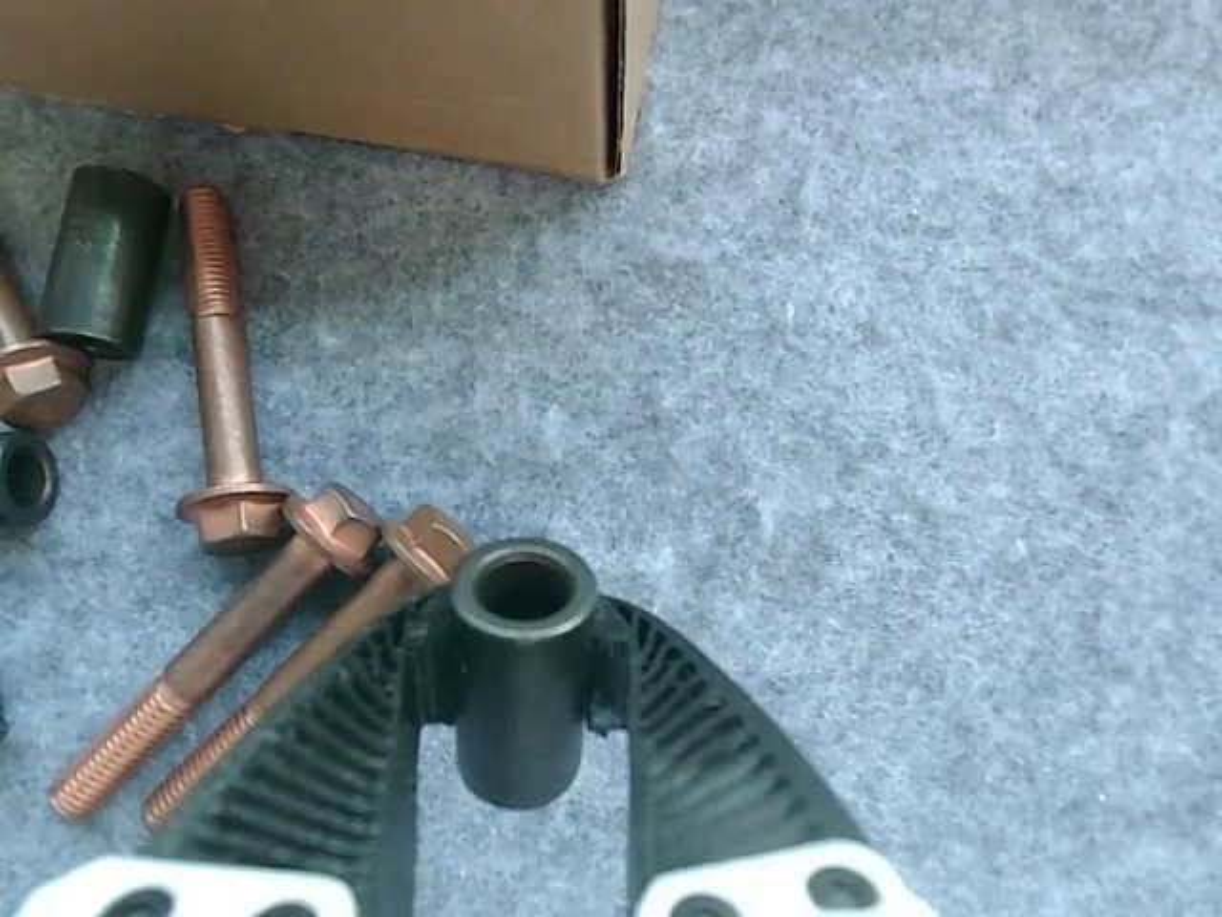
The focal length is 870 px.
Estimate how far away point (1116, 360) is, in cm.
16.8
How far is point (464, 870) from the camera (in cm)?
15.5
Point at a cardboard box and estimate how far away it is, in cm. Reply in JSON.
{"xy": [531, 85], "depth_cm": 15.2}
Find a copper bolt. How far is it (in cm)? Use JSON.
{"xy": [337, 526], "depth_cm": 15.4}
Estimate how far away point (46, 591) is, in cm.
16.7
